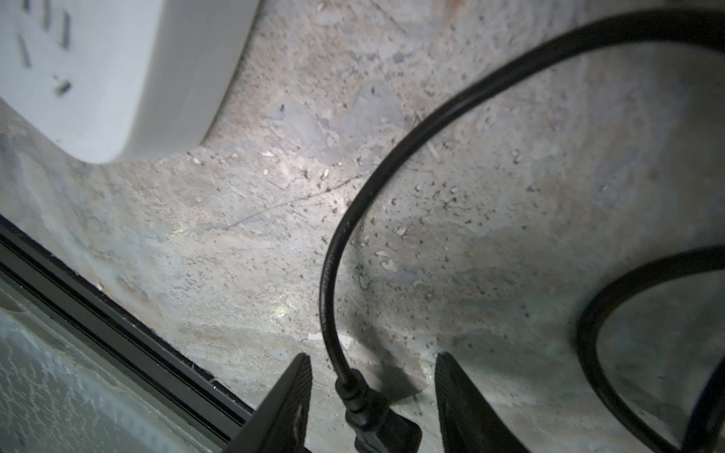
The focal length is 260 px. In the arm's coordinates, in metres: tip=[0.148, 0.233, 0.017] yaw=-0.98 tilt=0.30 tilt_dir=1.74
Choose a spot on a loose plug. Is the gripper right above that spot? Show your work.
Loose plug: at (376, 416)
Spot straight below the gripper: (378, 342)
Error right in the image ≈ 0.004 m
Error up in the image ≈ -0.015 m
Image right, in the arm's axes = (cos(yaw), sin(yaw)) = (cos(-0.98), sin(-0.98)) = (0.557, -0.830)
Image up, in the arm's axes = (-sin(yaw), cos(yaw)) = (0.830, 0.557)
Move = error right * image right + error up * image up = 0.004 * (0.557, -0.830) + (-0.015) * (0.830, 0.557) = (-0.010, -0.012) m
New position = tip + move = (0.148, 0.233) + (-0.010, -0.012) = (0.138, 0.221) m
Distance to move = sqrt((-0.010)^2 + (-0.012)^2) = 0.016 m
Lined up (within 0.02 m)? 0.016 < 0.02, so yes
